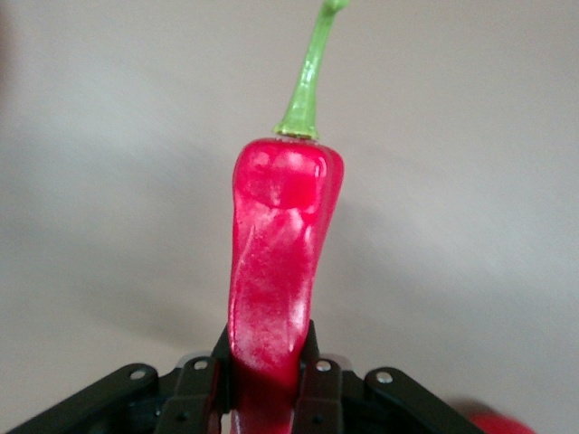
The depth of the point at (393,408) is 98 mm.
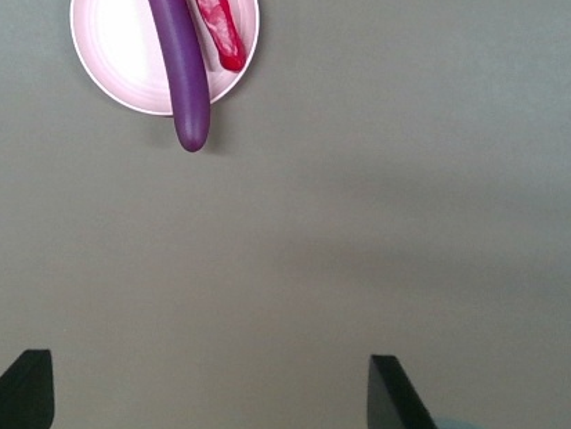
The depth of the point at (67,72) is 570 mm.
